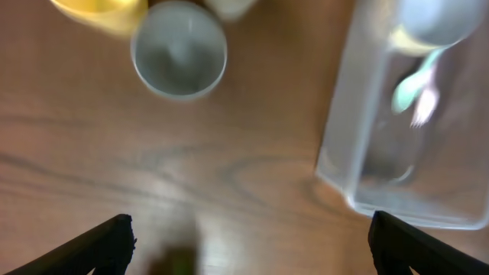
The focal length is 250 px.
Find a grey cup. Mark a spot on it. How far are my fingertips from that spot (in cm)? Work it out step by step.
Where the fingertips would meet: at (244, 225), depth ~ 9.5 cm
Grey cup: at (178, 59), depth ~ 28.2 cm
Forward = object depth - fingertip depth = 28.2 - 9.5 = 18.7 cm
Right of the fingertips ~ -7.7 cm
Down from the fingertips ~ -12.4 cm
Total distance = sqrt(forward**2 + right**2 + down**2) = sqrt(18.7**2 + (-7.7)**2 + (-12.4)**2) = 23.7 cm
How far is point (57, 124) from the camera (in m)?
0.27
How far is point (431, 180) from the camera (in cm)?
37.4
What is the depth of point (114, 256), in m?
0.09
